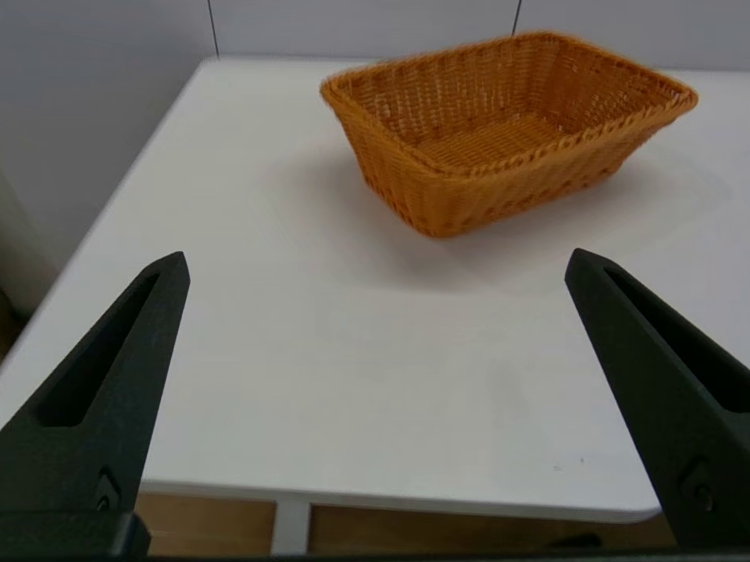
Length of the basket?
A. 0.200 metres B. 0.287 metres
Answer:
B.
